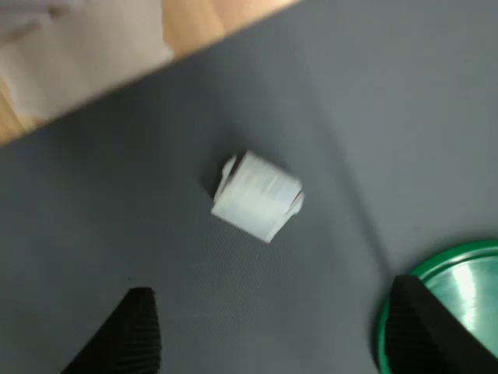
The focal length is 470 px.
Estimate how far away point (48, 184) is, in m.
0.179
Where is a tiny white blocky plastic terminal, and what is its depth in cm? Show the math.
Pixel: (257, 195)
Endpoints: (219, 176), (293, 215)
Apparent size = sqrt((293 - 219)^2 + (215 - 176)^2) = 84 px
Physical size ≈ 3.0 cm
Distance = focal length * physical size / apparent size = 470 * 3.0 / 84 = 16.8 cm
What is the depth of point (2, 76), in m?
0.168
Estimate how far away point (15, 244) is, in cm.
18.6
